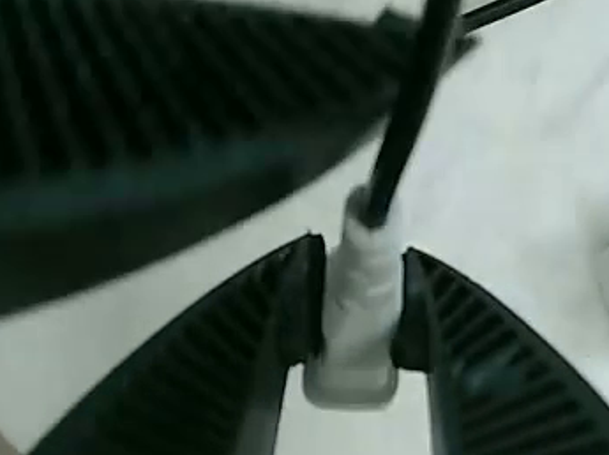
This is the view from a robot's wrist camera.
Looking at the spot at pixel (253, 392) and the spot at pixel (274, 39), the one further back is the spot at pixel (253, 392).
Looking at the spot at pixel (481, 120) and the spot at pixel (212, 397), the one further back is the spot at pixel (481, 120).
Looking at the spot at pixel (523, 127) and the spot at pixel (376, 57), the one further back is the spot at pixel (523, 127).
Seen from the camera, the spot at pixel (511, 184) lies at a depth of two hundred four millimetres.
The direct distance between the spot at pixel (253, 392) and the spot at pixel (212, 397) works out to five millimetres.
